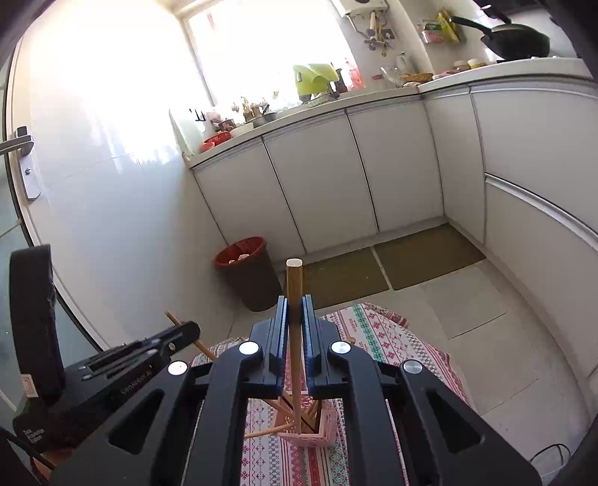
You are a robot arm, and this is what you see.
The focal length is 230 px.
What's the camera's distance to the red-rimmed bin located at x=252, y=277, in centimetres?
~99.9cm.
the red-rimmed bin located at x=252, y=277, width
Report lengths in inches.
~8.9in.
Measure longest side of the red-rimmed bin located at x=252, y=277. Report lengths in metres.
~0.368m.
